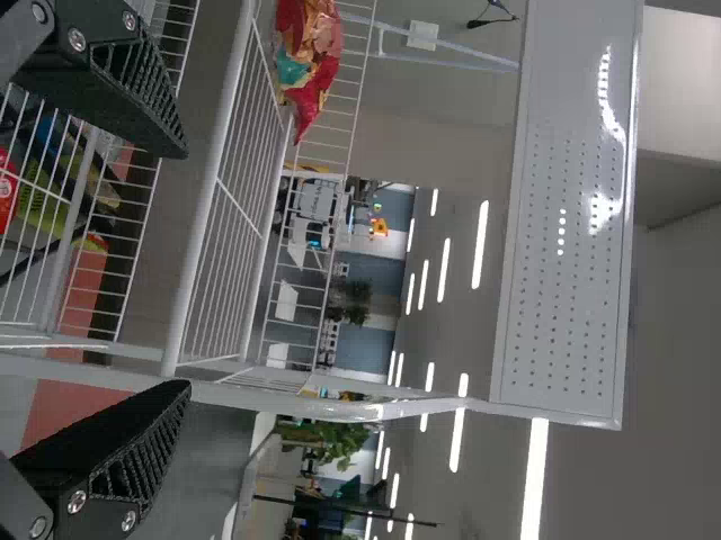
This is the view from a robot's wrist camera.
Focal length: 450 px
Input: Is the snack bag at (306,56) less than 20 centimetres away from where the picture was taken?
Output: no
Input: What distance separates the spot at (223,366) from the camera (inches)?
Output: It's 23.1 inches away.
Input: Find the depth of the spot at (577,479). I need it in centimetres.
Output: About 279.8 centimetres.
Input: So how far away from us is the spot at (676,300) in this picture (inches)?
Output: It's about 87.7 inches away.
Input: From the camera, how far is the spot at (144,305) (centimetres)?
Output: It's about 66.9 centimetres away.
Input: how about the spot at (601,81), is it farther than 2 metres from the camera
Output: no
